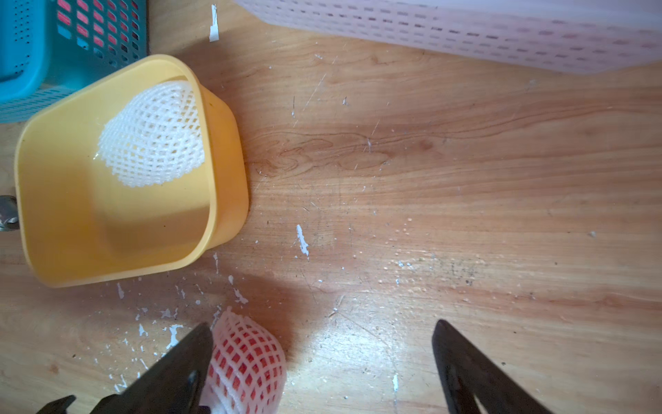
(1) What side-to-side motion aligns the claw with the yellow tub @ (221, 143)? Roughly is fine. Tell me briefly.
Solution: For the yellow tub @ (221, 143): 3 inches left.
(2) What's the along-axis gap between the gripper tips and the netted apple @ (251, 354)? Roughly is fine. Tell me briefly.
Solution: Around 2 inches to go.
(3) To aim at the netted apple @ (251, 354), where should the TCP go, across and up or down? Roughly is fine. Answer in a sentence.
Solution: Adjust 2 inches left and 4 inches down.
(4) Would moving the gripper 3 inches in its pointing direction leave it still before the yellow tub @ (221, 143)?
Solution: yes
